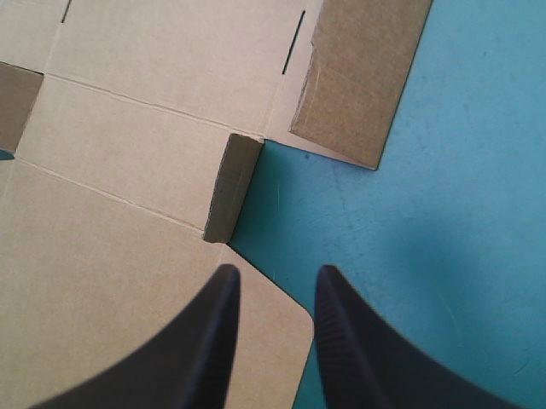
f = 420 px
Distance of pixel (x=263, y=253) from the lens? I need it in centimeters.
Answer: About 37.2 cm
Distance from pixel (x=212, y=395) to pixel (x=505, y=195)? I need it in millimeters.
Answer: About 296 mm
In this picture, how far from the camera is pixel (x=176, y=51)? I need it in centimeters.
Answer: About 43.1 cm
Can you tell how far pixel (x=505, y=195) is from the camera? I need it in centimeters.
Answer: About 31.1 cm
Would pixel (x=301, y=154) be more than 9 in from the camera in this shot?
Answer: Yes
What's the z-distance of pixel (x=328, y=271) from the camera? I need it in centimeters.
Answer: About 11.4 cm
